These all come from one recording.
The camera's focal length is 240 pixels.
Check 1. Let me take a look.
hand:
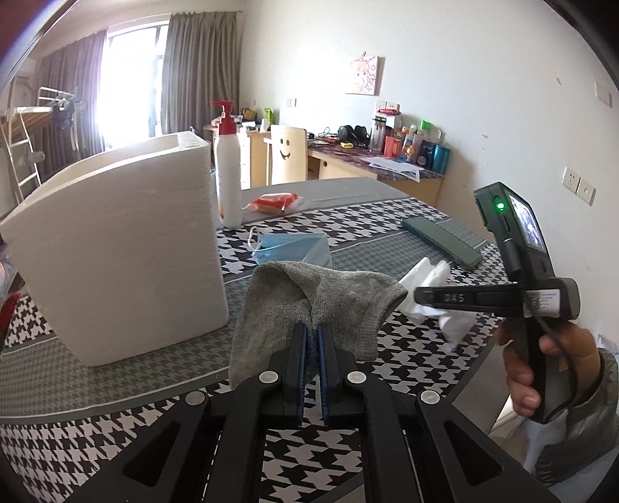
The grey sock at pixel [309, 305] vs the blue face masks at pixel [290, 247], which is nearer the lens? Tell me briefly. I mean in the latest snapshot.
The grey sock is closer to the camera.
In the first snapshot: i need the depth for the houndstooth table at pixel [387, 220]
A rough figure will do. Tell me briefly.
The depth is 0.44 m.
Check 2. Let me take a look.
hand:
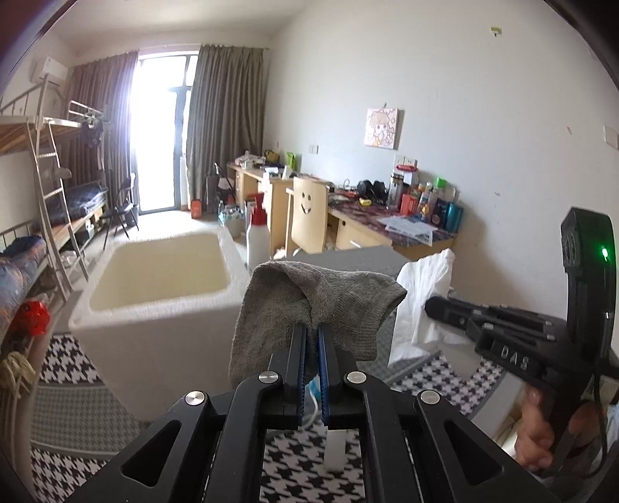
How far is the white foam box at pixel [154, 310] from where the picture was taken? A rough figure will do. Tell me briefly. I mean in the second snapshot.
Roughly 0.15 m.
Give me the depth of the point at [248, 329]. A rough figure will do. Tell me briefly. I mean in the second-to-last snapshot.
0.13 m from the camera.
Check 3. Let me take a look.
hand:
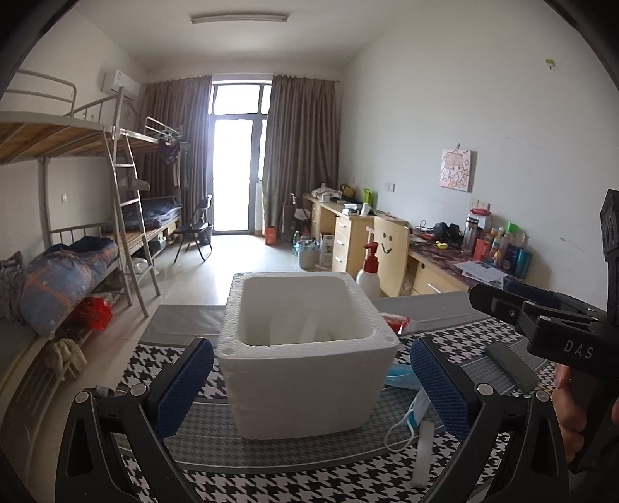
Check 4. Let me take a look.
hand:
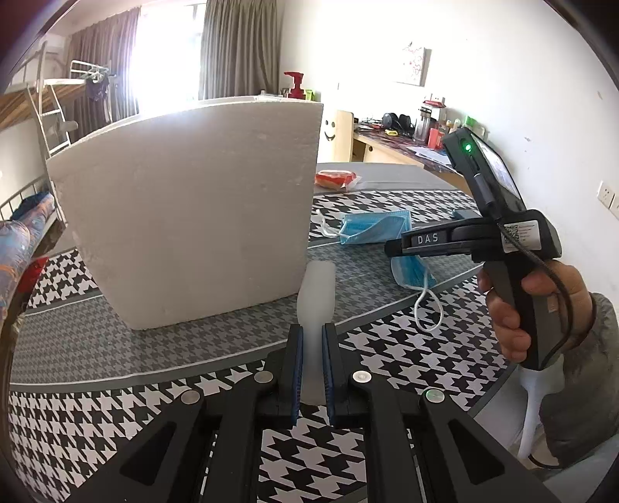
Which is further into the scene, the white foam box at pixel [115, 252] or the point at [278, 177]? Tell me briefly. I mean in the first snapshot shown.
The more distant is the point at [278, 177].
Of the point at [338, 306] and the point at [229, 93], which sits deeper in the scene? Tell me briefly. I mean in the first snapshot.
The point at [229, 93] is the more distant one.
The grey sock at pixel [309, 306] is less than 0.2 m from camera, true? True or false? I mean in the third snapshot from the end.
True
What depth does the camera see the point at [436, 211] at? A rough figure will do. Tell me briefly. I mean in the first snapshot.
About 0.53 m from the camera.
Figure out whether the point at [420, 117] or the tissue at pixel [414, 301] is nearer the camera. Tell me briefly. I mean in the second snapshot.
The tissue at pixel [414, 301].
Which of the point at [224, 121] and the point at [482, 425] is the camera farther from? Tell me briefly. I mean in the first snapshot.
The point at [224, 121] lies farther out.
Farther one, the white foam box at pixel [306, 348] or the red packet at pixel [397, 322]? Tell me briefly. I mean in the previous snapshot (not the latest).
The more distant is the red packet.
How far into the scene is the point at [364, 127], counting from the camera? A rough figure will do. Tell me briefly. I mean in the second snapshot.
Around 1.54 m.
